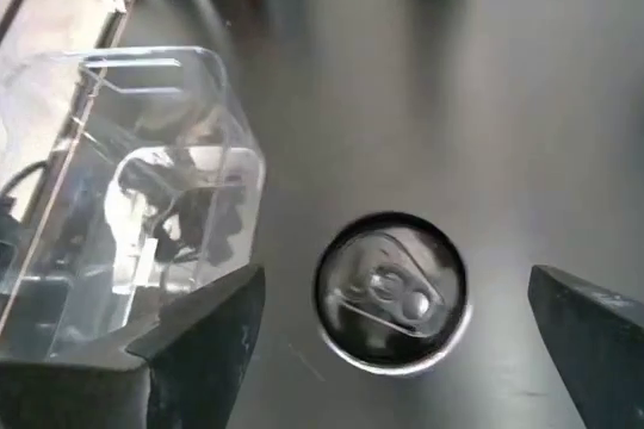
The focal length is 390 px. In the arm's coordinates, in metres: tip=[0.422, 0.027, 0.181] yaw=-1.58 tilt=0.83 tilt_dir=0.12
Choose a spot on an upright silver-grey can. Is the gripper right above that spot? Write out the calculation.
Upright silver-grey can: at (390, 292)
Where the gripper would land: (409, 355)
Gap right in the image ≈ -0.011 m
Gap up in the image ≈ 0.045 m
Image right, in the arm's axes = (cos(yaw), sin(yaw)) = (cos(-1.58), sin(-1.58)) = (-0.009, -1.000)
Image up, in the arm's axes = (-sin(yaw), cos(yaw)) = (1.000, -0.009)
Move = gap right · image right + gap up · image up = -0.011 · (-0.009, -1.000) + 0.045 · (1.000, -0.009) = (0.045, 0.011) m
New position = tip + move = (0.422, 0.027) + (0.045, 0.011) = (0.467, 0.038) m
Length of the move = √(0.045² + 0.011²) = 0.046 m
Lined up (within 0.02 m)? 0.046 ≥ 0.02, so no
